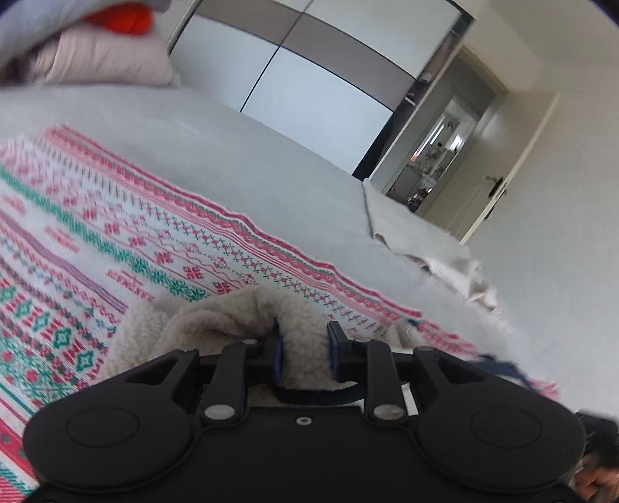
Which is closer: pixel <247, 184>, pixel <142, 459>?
pixel <142, 459>
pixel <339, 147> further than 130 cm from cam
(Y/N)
Y
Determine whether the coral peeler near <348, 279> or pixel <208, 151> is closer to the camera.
Not visible
